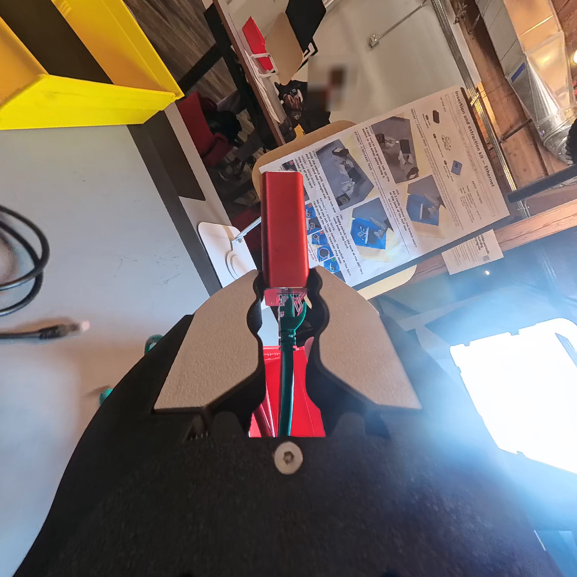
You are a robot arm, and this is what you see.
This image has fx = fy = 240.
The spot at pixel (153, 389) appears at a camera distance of 0.067 m.
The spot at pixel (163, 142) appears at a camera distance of 0.512 m.
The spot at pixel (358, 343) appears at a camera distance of 0.082 m.
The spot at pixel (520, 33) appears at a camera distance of 2.045 m.
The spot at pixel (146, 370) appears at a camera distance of 0.072 m.
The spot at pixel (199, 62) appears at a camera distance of 1.997 m.
